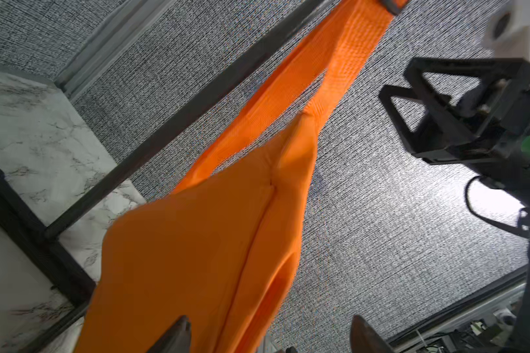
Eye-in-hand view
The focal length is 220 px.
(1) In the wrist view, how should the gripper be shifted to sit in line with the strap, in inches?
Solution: About 2.0 in to the right and 4.3 in up.
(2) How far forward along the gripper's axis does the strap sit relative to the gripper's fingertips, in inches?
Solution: The strap is 5.0 in ahead.
